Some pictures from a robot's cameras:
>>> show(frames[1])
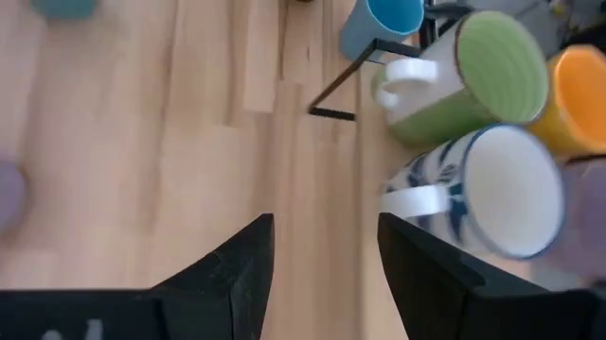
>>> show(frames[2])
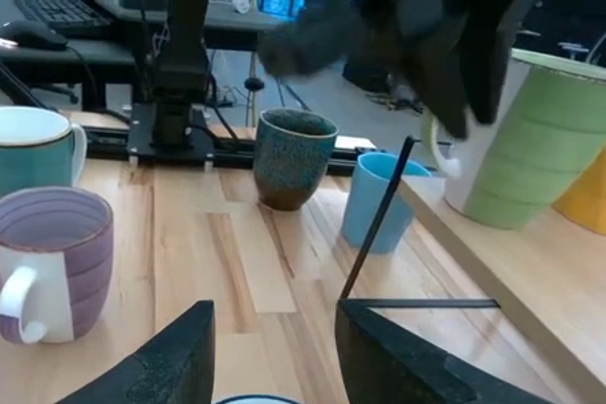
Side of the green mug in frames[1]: right.
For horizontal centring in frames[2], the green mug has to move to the right.
